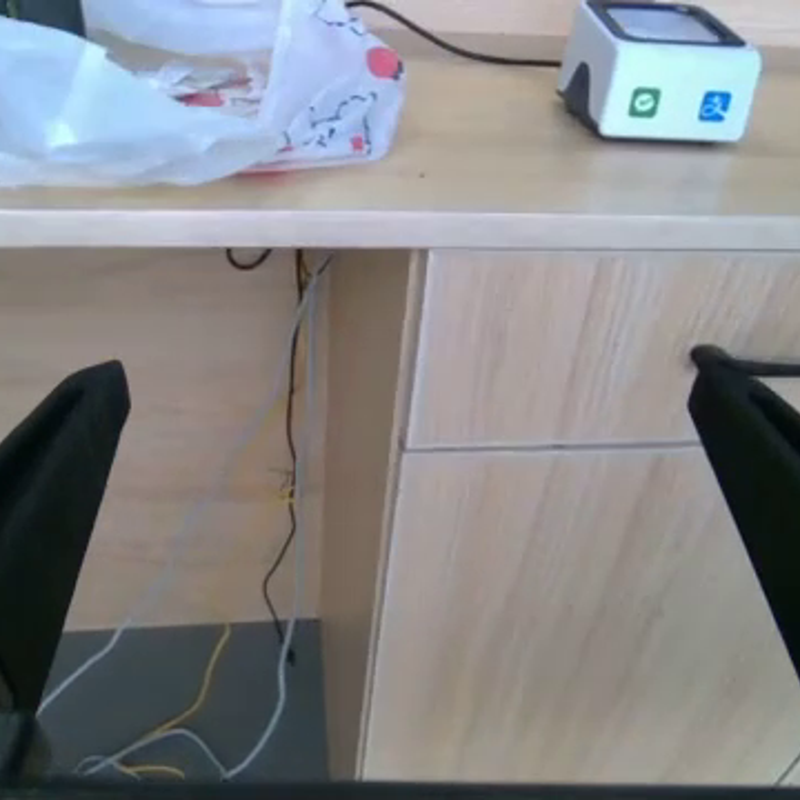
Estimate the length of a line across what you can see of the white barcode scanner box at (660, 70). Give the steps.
Physical span ~ 12.3 cm
Edge pixels: (564, 67), (759, 75)
Span in the image = sqrt((759 - 564)**2 + (75 - 67)**2) = 195 px
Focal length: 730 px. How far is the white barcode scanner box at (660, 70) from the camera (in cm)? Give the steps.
Depth = focal length * physical span / span in the image = 730 * 12.3 / 195 = 46.0 cm
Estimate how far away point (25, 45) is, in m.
0.27
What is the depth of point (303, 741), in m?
1.08
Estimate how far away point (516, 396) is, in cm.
42.9
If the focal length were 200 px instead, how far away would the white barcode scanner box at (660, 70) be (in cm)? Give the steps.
Depth = focal length * physical span / span in the image = 200 * 12.3 / 195 = 12.6 cm
